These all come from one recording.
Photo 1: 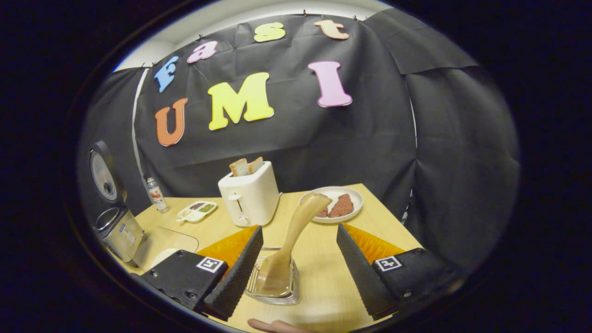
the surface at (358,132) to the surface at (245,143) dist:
53.1 centimeters
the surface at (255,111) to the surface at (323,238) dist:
65.1 centimeters
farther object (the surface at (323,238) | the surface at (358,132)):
the surface at (358,132)
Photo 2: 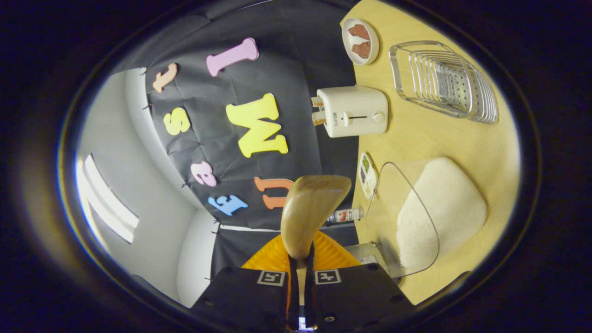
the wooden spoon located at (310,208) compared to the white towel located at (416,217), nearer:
the wooden spoon
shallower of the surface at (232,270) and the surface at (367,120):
the surface at (232,270)
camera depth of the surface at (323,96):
32.5 centimeters
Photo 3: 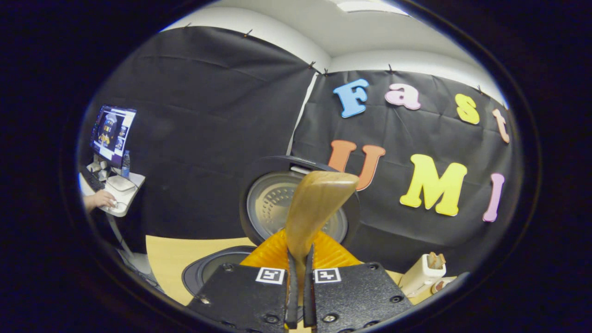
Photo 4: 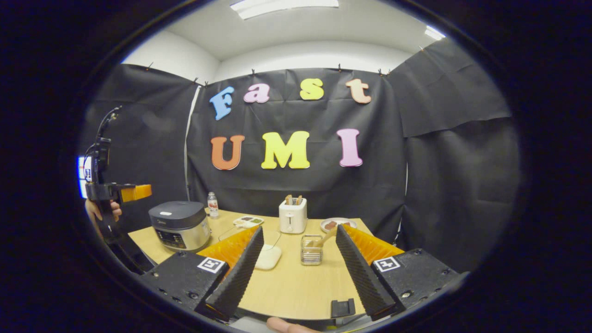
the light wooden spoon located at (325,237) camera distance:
41.5 centimeters
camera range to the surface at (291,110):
108.2 centimeters
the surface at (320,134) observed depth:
105.0 centimeters
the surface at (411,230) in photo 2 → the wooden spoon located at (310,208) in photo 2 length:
31.7 centimeters
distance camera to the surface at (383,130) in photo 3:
71.9 centimeters
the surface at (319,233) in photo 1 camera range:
34.5 centimeters
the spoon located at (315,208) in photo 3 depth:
8.9 centimeters
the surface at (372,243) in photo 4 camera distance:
9.5 centimeters
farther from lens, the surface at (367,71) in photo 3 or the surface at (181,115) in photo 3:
the surface at (367,71) in photo 3
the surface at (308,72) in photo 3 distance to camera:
105.7 centimeters
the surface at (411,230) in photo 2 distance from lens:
23.2 centimeters
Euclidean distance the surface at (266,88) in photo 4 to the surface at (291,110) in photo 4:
36.0 centimeters
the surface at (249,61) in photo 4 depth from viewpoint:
120.0 centimeters
